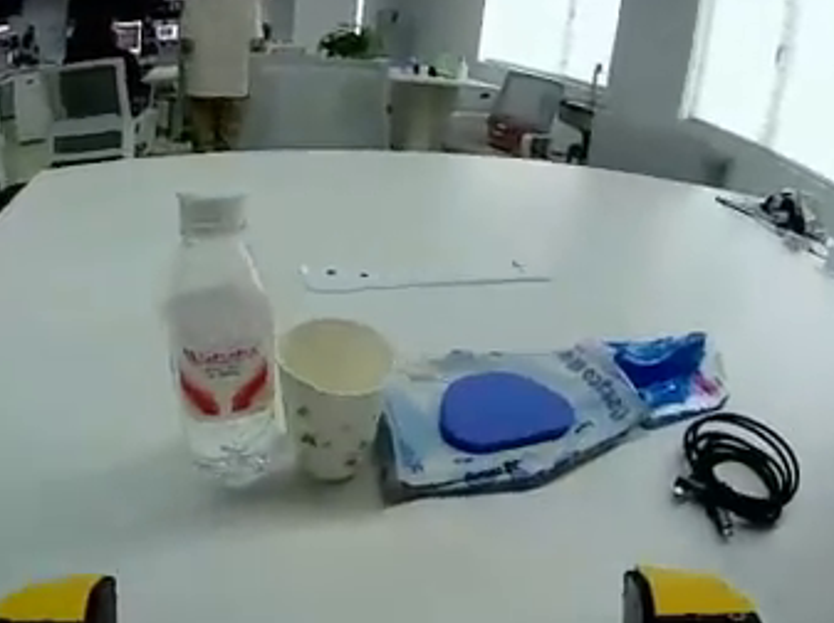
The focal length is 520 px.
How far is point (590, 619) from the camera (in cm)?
24.2
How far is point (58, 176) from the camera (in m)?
0.822
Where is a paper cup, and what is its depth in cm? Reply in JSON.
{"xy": [335, 362], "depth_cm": 32.1}
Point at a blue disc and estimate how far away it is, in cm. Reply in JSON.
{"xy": [493, 411], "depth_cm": 36.4}
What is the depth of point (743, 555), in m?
0.273
